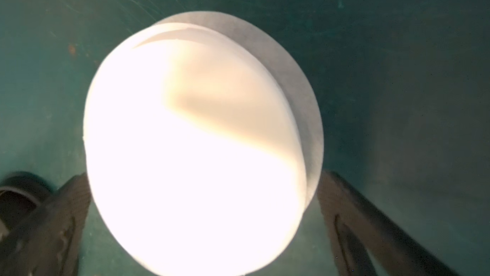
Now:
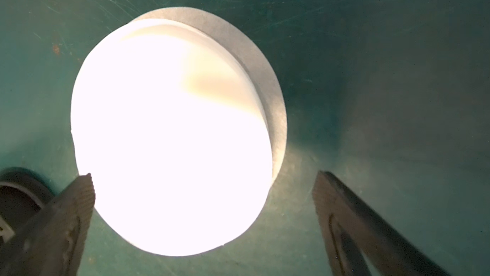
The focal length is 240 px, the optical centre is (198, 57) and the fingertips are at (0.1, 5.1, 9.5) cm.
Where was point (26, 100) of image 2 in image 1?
[36, 102]
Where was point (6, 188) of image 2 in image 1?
[12, 194]
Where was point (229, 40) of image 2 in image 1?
[262, 50]
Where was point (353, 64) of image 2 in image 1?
[404, 83]
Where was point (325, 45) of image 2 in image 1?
[372, 61]
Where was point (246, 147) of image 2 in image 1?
[276, 170]
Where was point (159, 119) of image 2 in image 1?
[179, 132]
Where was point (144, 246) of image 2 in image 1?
[154, 269]
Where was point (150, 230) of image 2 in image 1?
[162, 252]
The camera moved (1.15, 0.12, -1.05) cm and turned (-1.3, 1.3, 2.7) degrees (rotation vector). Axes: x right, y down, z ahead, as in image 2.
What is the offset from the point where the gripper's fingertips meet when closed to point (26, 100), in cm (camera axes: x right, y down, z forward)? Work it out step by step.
Same point in image 1: (36, 102)
Lens distortion: small
Corrected for the turn = (36, 102) rotated by (1.3, -1.3, -2.7) degrees = (31, 105)
Shift in x = 31 − 26 = 5 px, too small to triangulate
Depth by eye ≈ 17.2 cm
Right of the camera ≈ -12.4 cm
Down from the camera ≈ 2.9 cm
From the fingertips = (right, down, depth) − fingertips = (-12.4, 2.9, 17.2) − (0.1, 5.1, 9.5) = (-12.5, -2.2, 7.7) cm
Between the fingers? no
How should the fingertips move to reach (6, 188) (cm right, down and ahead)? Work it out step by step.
Same point in image 1: (12, 194)
Lens distortion: small
Corrected for the turn = (12, 194) rotated by (1.3, -1.3, -2.7) degrees = (12, 198)
Shift in y = 198 − 188 = 10 px
Pixels from centre = 198 − 57 = 141 px
Depth = (focal length × move down − pixels from centre × move ahead) / shift = (240 × 0.12 − 141 × (-1.05)) / 10 = (28.8 − (-148.05)) / 10 = 176.85 / 10 = 17.7 cm
Right of the camera ≈ -14.2 cm
Down from the camera ≈ 9.0 cm
From the fingertips = (right, down, depth) − fingertips = (-14.2, 9.0, 17.7) − (0.1, 5.1, 9.5) = (-14.3, 3.9, 8.2) cm
Between the fingers? no
